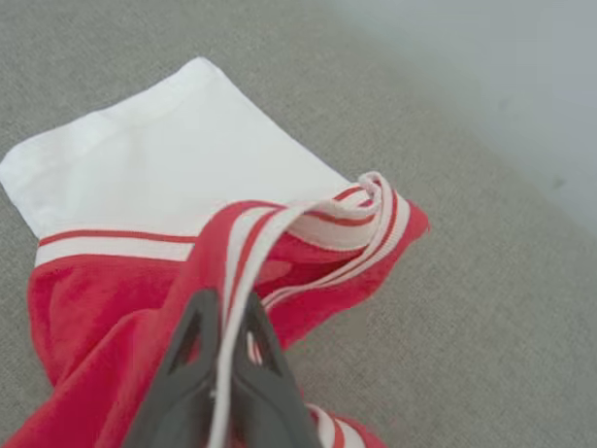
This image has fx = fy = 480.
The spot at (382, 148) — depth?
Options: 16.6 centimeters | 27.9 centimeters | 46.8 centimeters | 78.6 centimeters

27.9 centimeters

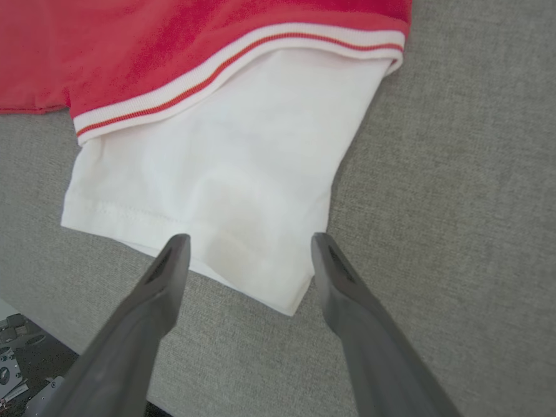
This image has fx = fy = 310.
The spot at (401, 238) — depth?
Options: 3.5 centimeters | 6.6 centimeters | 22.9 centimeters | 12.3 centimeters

12.3 centimeters

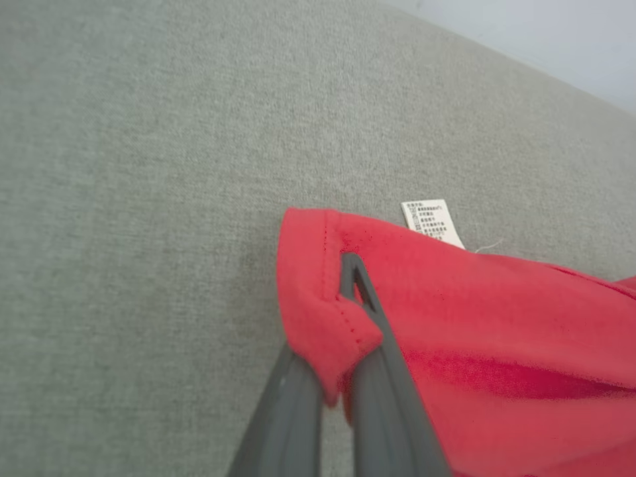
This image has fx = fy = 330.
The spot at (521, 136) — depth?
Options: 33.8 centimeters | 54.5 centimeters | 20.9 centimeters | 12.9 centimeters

20.9 centimeters

